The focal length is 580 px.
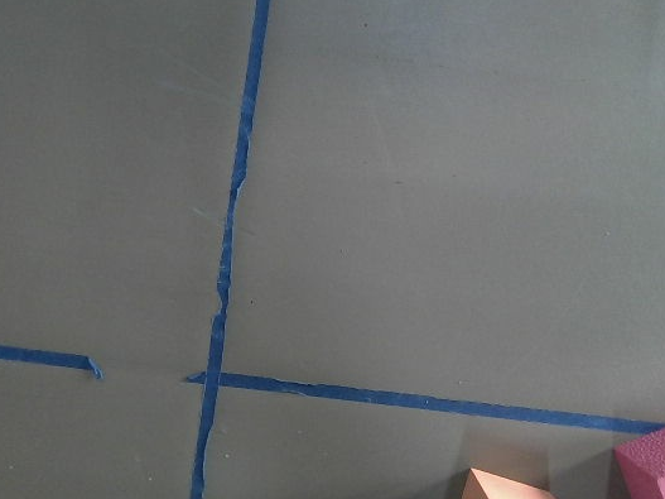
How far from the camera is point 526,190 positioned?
1.366 ft

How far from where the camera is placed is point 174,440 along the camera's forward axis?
421 mm

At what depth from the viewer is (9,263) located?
0.42 meters

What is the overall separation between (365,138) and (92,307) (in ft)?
0.75

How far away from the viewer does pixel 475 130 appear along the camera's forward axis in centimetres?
41.7

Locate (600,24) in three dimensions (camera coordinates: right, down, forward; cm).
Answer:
(19.4, -16.3, 41.5)

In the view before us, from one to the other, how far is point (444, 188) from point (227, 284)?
0.559 feet

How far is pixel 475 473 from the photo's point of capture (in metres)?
0.41

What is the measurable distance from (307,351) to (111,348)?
0.14 m

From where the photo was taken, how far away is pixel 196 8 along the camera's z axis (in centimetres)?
42.1

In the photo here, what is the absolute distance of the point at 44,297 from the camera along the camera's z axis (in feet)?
1.39

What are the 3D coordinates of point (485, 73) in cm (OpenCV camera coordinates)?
(11.0, -12.7, 41.7)

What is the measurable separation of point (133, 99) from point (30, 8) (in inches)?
3.90

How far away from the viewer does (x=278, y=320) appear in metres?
0.42

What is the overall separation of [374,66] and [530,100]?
115mm

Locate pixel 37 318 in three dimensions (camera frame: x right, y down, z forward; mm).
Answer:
(-211, 50, 423)

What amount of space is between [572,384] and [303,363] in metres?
0.19

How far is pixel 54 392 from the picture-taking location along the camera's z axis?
0.42 metres
